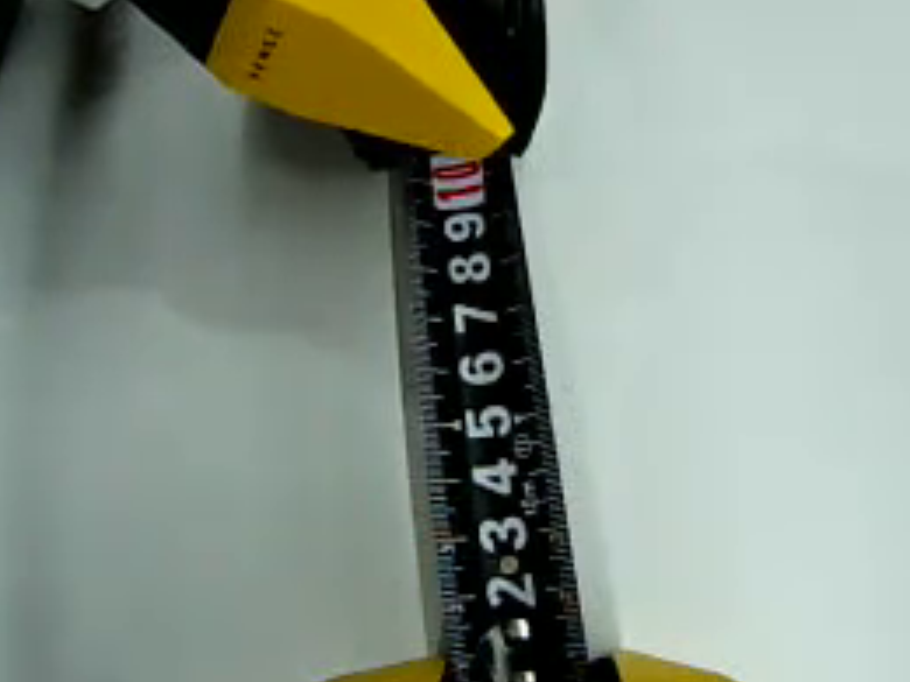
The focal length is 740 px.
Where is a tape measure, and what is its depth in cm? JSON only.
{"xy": [488, 459], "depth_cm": 11.9}
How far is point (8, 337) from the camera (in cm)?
14.3
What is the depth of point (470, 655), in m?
0.106
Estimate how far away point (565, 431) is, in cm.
13.9
